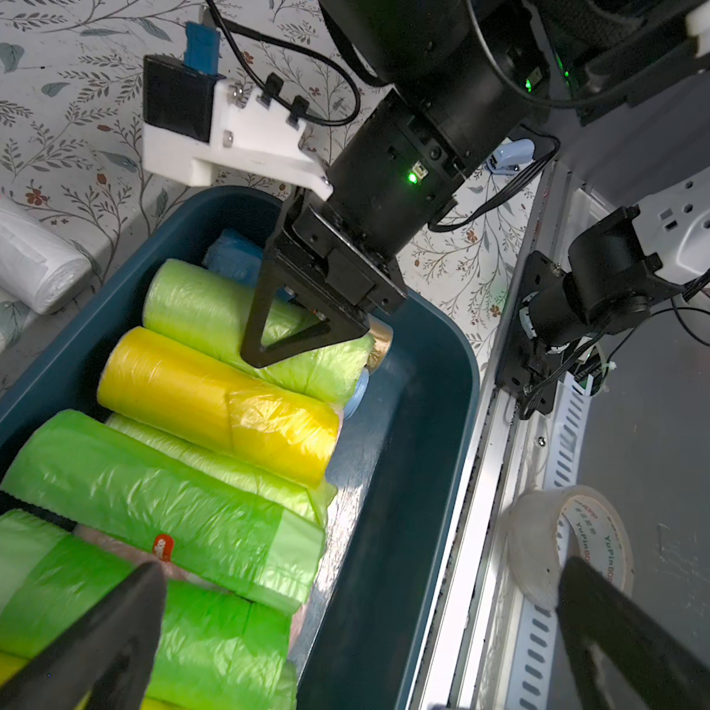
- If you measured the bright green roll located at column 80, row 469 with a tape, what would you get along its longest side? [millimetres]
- Approximately 145 mm.
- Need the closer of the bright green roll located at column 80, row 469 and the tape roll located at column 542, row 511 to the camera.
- The bright green roll.
